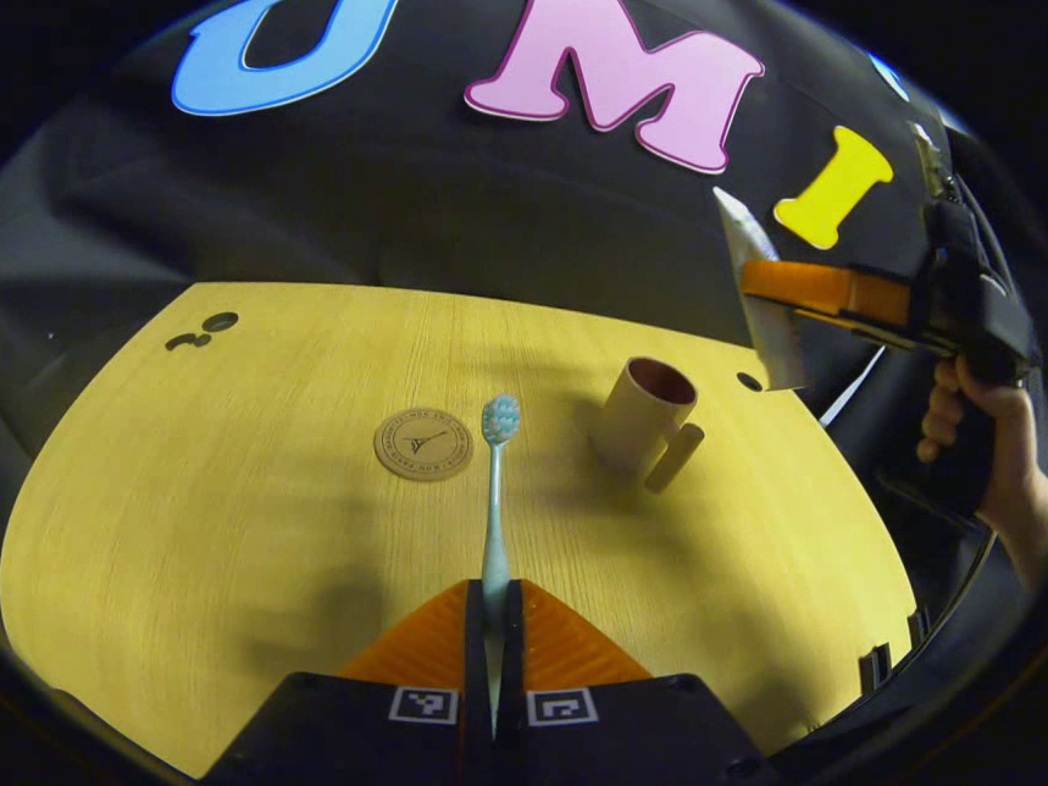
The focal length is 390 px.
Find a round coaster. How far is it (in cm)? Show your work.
Location: (421, 436)
Endpoints: (375, 444), (472, 444)
Apparent span = 472 - 375 = 97 px
Actual span ≈ 9.0 cm
Distance = focal length × actual span / apparent span = 390 × 9.0 / 97 = 36.2 cm
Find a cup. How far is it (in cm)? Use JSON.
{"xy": [638, 430], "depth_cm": 33.1}
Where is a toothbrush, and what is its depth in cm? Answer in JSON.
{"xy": [503, 411], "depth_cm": 15.7}
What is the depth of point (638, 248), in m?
0.498
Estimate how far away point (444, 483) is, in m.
0.323
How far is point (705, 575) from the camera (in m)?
0.277
